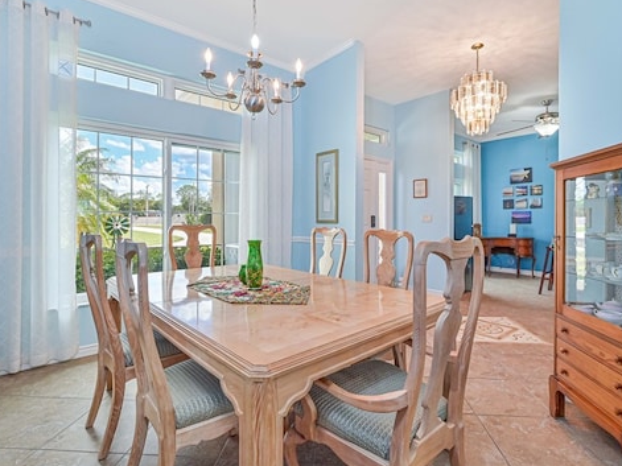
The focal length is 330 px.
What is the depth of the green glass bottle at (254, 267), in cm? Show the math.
Edge pixels: (254, 239), (254, 290)
Real span ≈ 27.7 cm
Span in pixels = 290 - 239 = 51 px
Distance from the camera = focal length · real span / span in pixels = 330 · 27.7 / 51 = 179.2 cm
